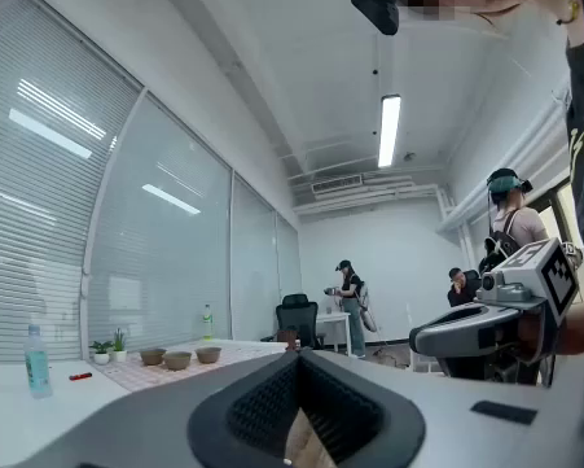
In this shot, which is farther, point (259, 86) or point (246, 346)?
point (259, 86)

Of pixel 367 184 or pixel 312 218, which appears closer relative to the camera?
pixel 367 184

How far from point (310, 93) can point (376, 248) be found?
9.228ft

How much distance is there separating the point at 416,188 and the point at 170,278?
12.727ft

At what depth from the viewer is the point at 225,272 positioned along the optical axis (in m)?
1.593

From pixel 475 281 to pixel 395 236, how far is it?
1.689 meters

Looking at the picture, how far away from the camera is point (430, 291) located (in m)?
3.005

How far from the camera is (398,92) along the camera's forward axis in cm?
207.0

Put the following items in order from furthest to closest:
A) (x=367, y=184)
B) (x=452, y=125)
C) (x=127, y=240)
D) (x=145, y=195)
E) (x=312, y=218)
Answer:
(x=312, y=218), (x=367, y=184), (x=452, y=125), (x=145, y=195), (x=127, y=240)

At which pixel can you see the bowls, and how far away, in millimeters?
(178,362), 562 millimeters

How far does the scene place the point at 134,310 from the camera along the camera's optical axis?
79.4cm

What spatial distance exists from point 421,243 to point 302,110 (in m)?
3.098

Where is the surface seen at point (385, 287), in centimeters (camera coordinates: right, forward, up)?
(170.5, 326.8, -95.5)

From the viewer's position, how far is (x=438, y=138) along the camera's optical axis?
2659 mm

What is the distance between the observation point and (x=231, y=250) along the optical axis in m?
1.705

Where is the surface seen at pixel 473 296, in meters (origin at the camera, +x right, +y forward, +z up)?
(2.409, 1.940, -0.783)

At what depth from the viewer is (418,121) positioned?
243.3cm

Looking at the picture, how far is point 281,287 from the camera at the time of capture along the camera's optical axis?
2655 millimetres
